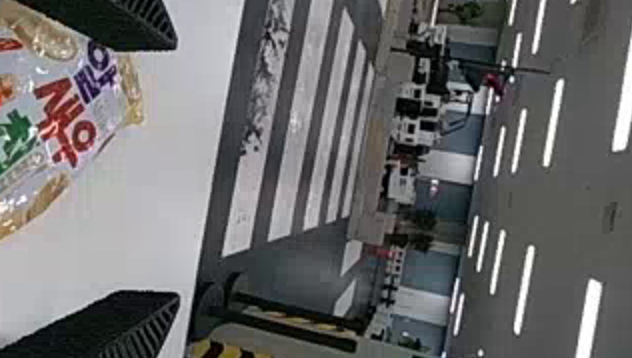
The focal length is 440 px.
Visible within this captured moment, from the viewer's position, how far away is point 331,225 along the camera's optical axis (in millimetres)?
5524

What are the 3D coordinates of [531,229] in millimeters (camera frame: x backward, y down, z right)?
(-6238, 735, 3158)

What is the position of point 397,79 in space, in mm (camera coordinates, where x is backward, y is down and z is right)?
(-6845, -1599, 1294)

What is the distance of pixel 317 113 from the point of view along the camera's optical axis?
3.995m

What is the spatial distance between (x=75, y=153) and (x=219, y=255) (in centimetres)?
229.0

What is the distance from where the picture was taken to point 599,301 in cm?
357.1

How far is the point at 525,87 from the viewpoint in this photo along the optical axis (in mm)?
8506

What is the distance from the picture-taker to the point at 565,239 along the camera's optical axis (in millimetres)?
4720

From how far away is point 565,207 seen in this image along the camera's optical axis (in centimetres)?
491.2

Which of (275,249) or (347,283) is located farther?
(347,283)

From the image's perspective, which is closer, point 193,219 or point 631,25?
point 193,219

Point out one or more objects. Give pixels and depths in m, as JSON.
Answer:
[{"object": "bag", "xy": [47, 119], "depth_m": 0.354}]

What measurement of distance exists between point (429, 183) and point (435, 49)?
6.576m

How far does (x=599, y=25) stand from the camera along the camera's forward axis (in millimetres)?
4820

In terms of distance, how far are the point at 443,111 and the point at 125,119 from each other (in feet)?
34.179

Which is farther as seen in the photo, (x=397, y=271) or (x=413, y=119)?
(x=397, y=271)

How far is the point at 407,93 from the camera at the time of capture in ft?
30.112

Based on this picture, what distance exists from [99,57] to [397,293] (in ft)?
48.744
